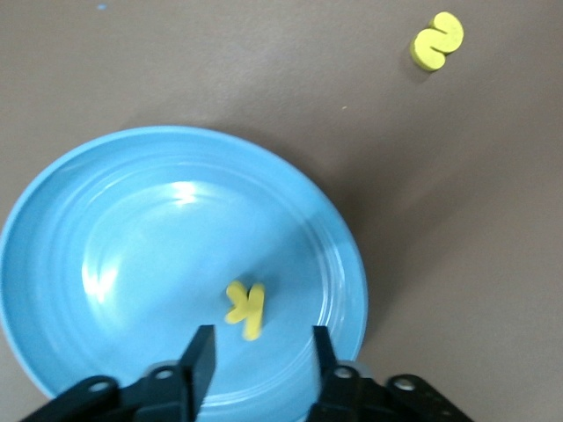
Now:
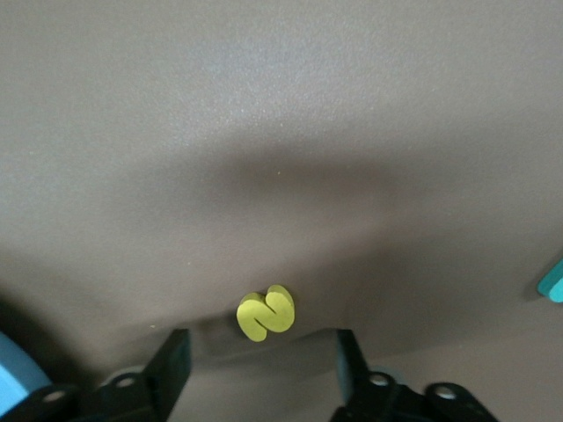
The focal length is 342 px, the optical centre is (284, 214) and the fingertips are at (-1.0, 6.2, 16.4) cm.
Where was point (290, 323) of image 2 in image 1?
[461, 37]
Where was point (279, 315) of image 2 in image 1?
[450, 33]
